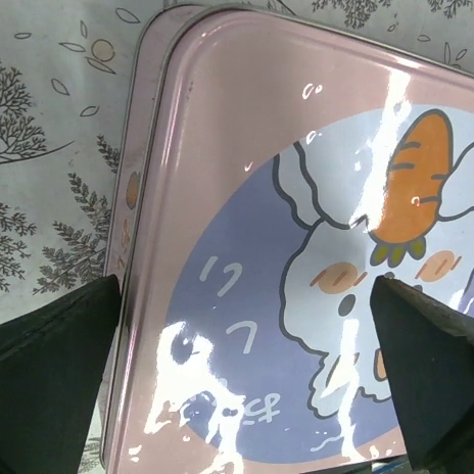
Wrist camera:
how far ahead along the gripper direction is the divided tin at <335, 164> Around 0.7 in.
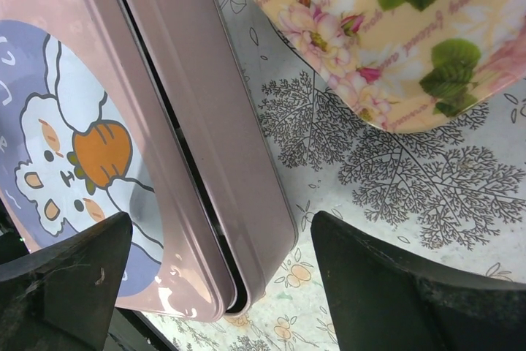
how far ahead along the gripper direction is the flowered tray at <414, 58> Around 1.2 in.
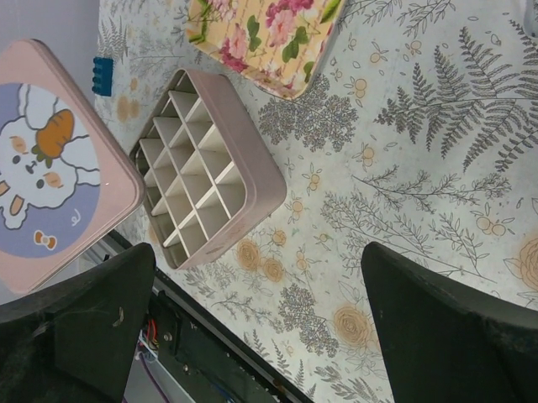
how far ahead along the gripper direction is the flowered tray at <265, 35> Around 11.7 in.
